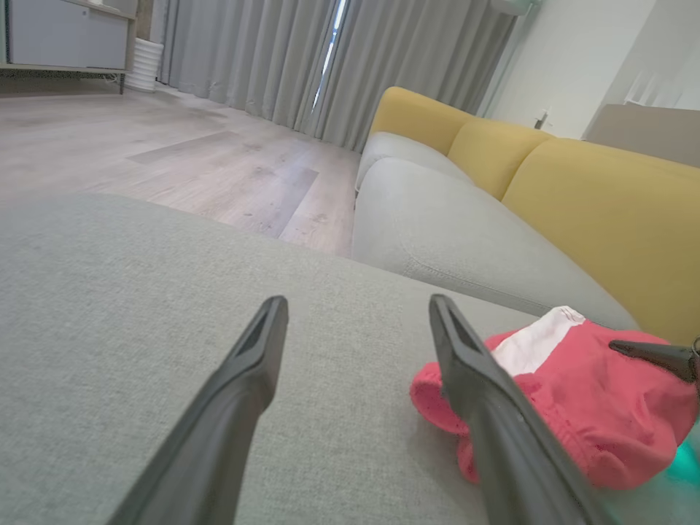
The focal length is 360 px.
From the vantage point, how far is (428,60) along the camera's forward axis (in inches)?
128.27

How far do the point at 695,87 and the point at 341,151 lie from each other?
95.90 inches

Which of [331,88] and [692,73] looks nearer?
[692,73]

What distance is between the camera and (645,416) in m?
0.232

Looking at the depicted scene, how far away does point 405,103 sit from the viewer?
264.0cm

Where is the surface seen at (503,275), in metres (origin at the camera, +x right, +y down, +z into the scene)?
(0.279, 0.025, 0.640)

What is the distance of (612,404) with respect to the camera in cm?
21.9

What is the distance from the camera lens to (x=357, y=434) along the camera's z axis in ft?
0.655

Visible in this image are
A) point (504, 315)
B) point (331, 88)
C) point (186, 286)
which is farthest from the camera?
point (331, 88)

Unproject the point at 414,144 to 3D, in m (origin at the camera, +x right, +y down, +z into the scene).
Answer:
(0.418, -0.767, 2.331)

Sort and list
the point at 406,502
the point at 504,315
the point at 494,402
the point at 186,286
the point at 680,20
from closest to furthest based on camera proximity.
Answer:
the point at 494,402
the point at 406,502
the point at 186,286
the point at 504,315
the point at 680,20

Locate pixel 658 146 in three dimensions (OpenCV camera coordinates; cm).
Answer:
(110.6, -41.6, 123.6)

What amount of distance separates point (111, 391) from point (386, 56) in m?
3.656

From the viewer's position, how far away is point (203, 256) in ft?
1.067

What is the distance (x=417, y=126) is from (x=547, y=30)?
1078mm

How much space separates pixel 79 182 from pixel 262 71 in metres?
2.644

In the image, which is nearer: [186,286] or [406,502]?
[406,502]

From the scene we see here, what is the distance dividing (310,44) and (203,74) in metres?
1.035

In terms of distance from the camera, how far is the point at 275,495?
15.9 centimetres

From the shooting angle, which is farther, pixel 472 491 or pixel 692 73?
pixel 692 73

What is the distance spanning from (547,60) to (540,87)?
0.659 ft

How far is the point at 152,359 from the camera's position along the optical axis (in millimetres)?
205

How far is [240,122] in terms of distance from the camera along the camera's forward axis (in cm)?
293.1
